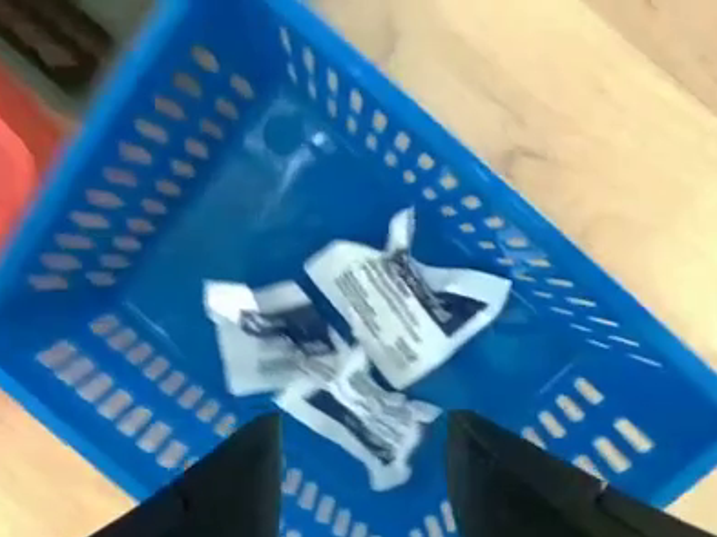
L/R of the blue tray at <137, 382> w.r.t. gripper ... left
